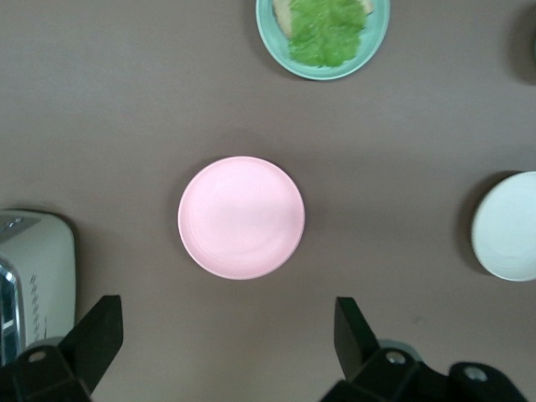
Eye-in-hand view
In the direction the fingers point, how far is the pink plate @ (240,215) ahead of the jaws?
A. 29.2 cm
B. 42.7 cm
B.

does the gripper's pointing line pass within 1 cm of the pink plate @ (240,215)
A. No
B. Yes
A.

